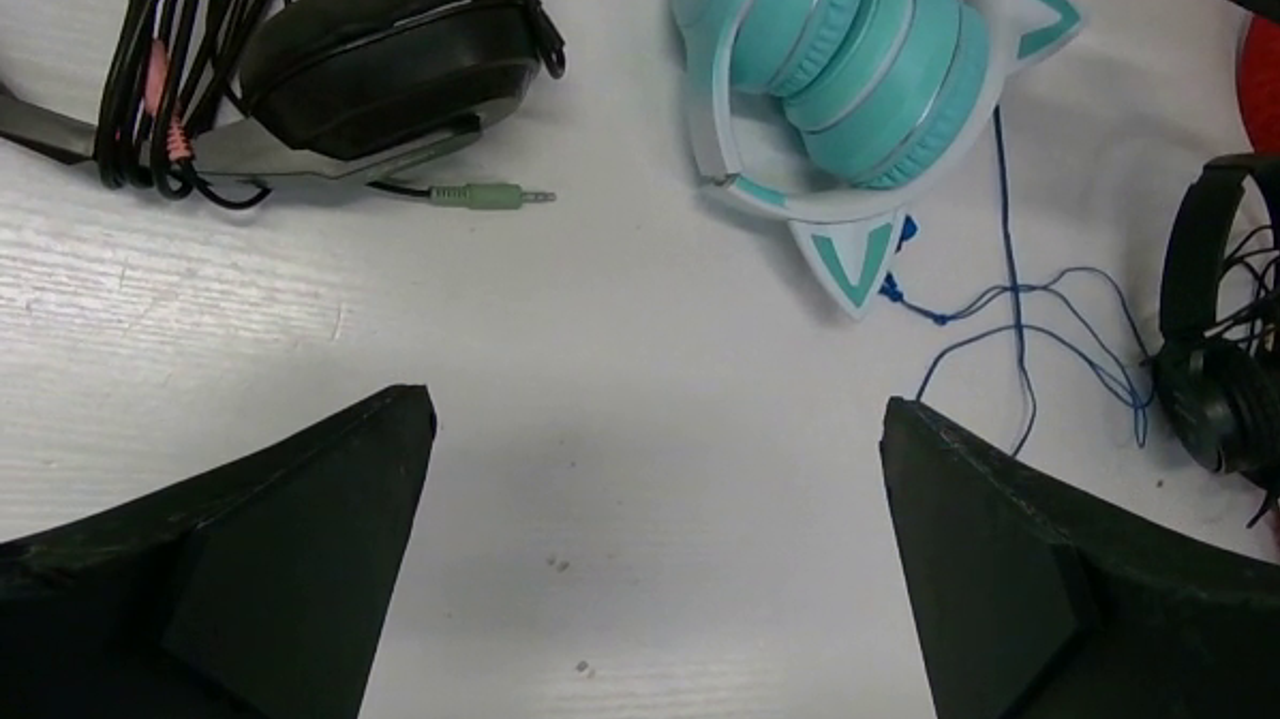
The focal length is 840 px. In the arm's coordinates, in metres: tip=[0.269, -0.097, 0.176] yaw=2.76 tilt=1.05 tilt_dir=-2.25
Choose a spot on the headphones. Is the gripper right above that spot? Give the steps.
Headphones: pixel (1244, 416)
Where the gripper would land: (457, 404)
Error right in the image: about 0.355 m
Error up in the image: about -0.004 m
Image right, in the arm's axes = (cos(yaw), sin(yaw)) = (cos(2.76), sin(2.76)) = (-0.928, 0.372)
Image up, in the arm's axes = (-sin(yaw), cos(yaw)) = (-0.372, -0.928)
Move = error right * image right + error up * image up = 0.355 * (-0.928, 0.372) + (-0.004) * (-0.372, -0.928) = (-0.328, 0.136) m
Goal = tip + move = (0.269, -0.097) + (-0.328, 0.136) = (-0.059, 0.039) m
Distance to move = sqrt((-0.328)^2 + 0.136^2) = 0.355 m
Lined up (within 0.02 m)? 0.355 >= 0.02, so no
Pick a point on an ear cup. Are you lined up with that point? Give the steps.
Ear cup: pixel (416, 48)
Where the gripper would land: (457, 404)
Error right in the image: about -0.029 m
Error up in the image: about 0.097 m
Image right, in the arm's axes = (cos(yaw), sin(yaw)) = (cos(2.76), sin(2.76)) = (-0.928, 0.372)
Image up, in the arm's axes = (-sin(yaw), cos(yaw)) = (-0.372, -0.928)
Move = error right * image right + error up * image up = -0.029 * (-0.928, 0.372) + 0.097 * (-0.372, -0.928) = (-0.009, -0.101) m
Goal = tip + move = (0.269, -0.097) + (-0.009, -0.101) = (0.260, -0.198) m
Distance to move = sqrt((-0.009)^2 + (-0.101)^2) = 0.101 m
Lined up (within 0.02 m)? 0.101 >= 0.02, so no
